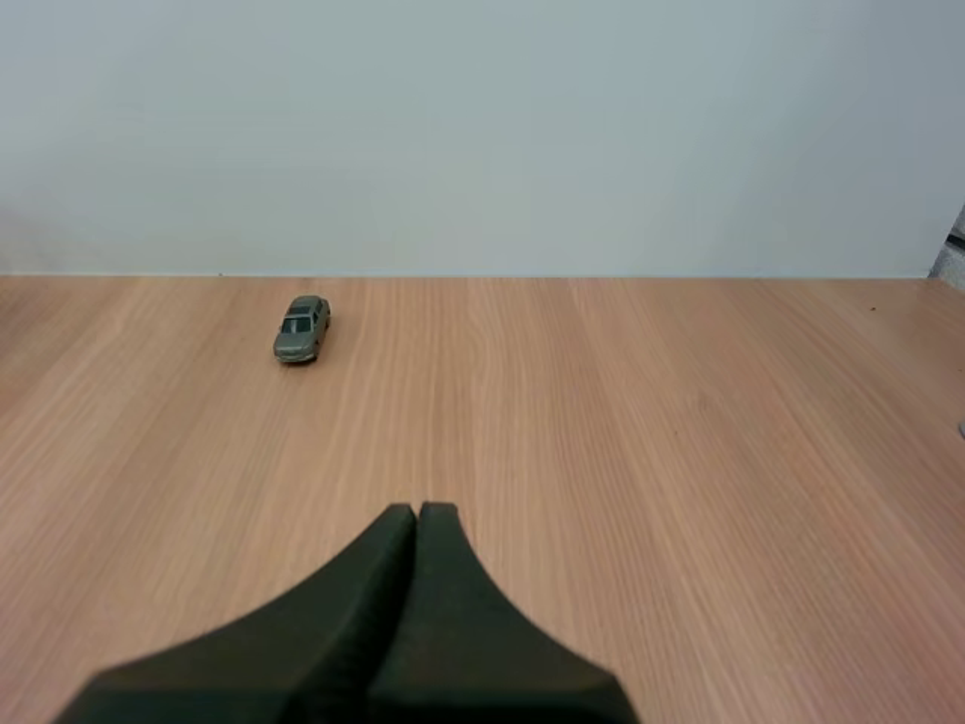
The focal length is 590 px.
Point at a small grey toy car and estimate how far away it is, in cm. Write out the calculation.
Location: (299, 338)
Edge pixels: (281, 322), (322, 337)
Span in pixels = √((322 - 281)² + (337 - 322)²) = 44 px
True span ≈ 2.8 cm
Distance = focal length × true span / span in pixels = 590 × 2.8 / 44 = 37.5 cm
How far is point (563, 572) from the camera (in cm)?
25.5
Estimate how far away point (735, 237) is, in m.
0.480
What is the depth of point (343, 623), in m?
0.065
